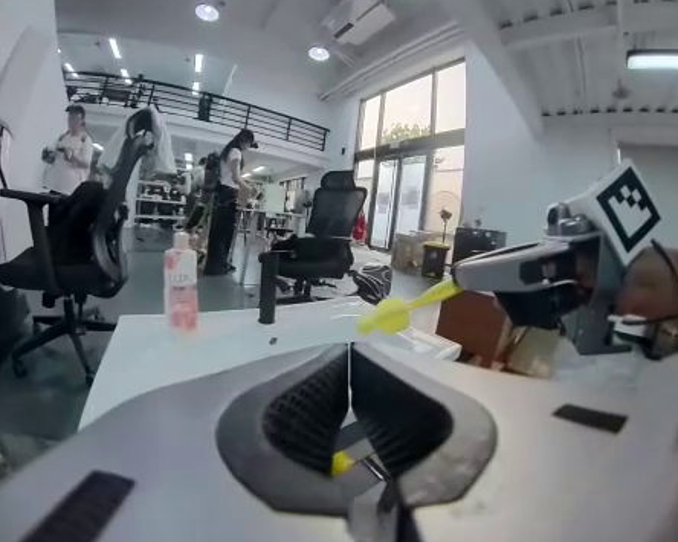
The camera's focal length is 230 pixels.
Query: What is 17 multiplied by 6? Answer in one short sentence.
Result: 17 multiplied by 6 is 102.
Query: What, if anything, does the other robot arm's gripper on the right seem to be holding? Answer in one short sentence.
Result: It seems to be holding a yellow object with a wide, flat end.
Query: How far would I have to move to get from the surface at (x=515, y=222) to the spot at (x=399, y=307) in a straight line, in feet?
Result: 11.8 feet
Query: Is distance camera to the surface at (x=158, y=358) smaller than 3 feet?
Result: yep
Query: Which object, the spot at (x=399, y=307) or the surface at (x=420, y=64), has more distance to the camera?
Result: the surface at (x=420, y=64)
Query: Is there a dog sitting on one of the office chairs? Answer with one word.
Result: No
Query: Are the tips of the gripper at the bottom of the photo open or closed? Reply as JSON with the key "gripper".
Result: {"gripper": "closed"}
